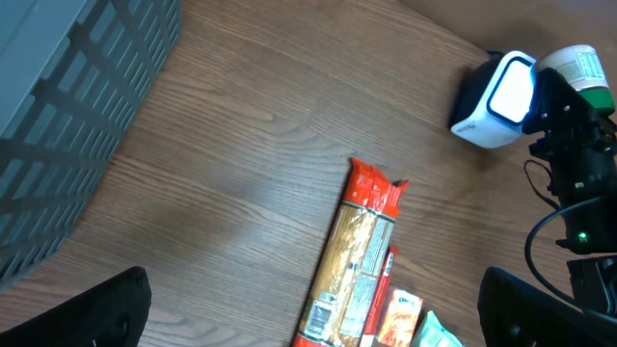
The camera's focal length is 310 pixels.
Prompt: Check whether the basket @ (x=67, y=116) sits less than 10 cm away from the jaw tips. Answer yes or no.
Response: no

